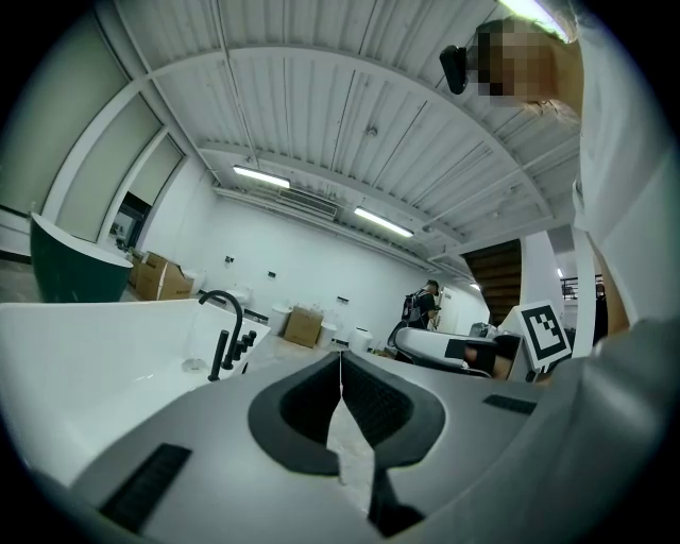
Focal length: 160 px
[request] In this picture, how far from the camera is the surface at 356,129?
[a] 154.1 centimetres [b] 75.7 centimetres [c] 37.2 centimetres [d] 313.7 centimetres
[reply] [a]
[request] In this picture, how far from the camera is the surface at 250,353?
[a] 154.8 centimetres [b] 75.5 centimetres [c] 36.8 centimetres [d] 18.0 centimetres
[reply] [b]
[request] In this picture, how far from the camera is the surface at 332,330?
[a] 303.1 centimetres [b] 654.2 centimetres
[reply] [a]
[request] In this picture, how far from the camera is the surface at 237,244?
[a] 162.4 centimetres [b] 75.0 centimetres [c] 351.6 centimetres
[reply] [c]
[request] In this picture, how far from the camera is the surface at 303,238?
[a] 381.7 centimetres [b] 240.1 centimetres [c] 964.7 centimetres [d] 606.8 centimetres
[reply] [a]
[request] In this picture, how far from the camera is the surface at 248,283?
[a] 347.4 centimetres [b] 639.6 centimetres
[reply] [a]
